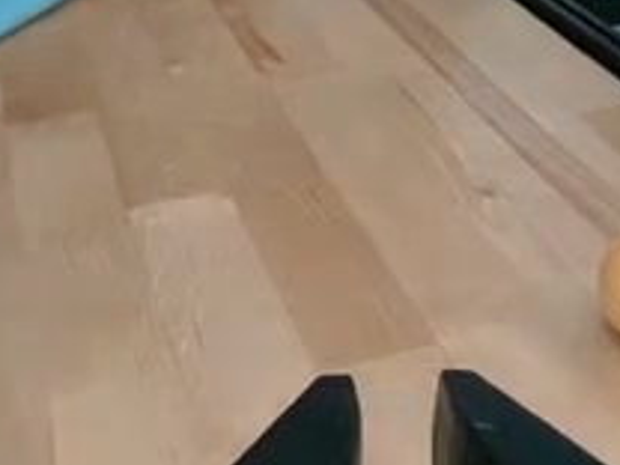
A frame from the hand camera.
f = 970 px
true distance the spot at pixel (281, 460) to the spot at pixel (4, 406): 28.0 cm
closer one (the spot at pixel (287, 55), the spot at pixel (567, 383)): the spot at pixel (567, 383)
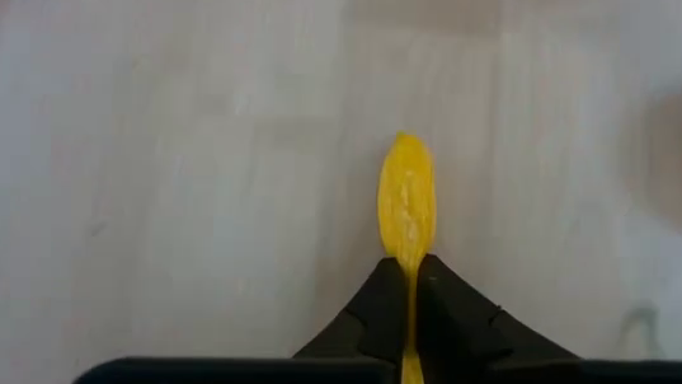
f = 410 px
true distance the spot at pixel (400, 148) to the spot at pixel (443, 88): 2.6 cm
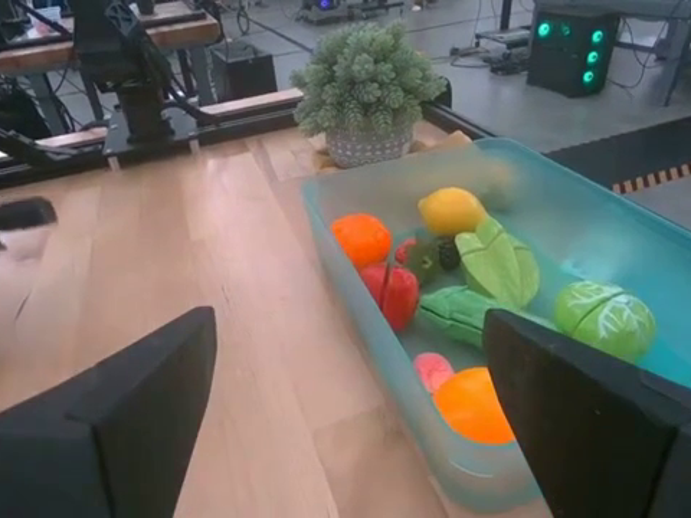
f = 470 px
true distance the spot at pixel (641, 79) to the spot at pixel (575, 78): 52.3 cm
